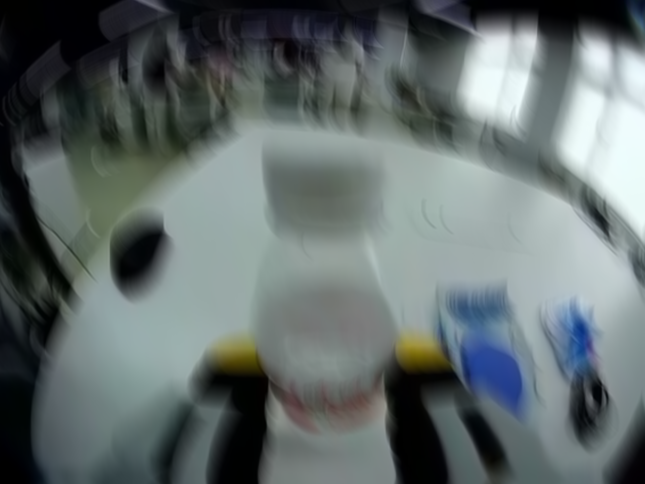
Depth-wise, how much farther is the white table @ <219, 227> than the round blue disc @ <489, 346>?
11.8 centimetres.
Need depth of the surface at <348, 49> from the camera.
184.6 centimetres.
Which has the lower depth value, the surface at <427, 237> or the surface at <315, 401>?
The surface at <315, 401>.
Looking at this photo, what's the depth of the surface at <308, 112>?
240.2 centimetres.
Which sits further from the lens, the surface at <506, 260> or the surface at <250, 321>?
The surface at <506, 260>.
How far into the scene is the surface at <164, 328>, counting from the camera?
18.1 centimetres.
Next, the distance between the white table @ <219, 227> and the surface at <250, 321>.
15.2 centimetres.
